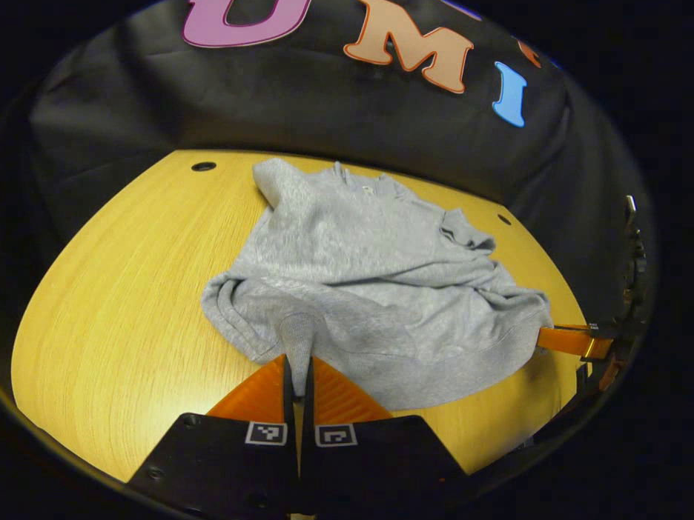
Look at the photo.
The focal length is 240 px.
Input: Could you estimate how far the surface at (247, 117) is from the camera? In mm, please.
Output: 413
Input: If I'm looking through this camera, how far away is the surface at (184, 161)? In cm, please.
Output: 40.2
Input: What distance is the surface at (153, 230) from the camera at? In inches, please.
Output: 9.3
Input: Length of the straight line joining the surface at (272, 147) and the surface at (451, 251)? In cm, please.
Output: 47.0
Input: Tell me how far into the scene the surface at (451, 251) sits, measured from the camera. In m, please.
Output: 0.321
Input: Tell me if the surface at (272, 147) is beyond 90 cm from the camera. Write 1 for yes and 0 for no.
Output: 0
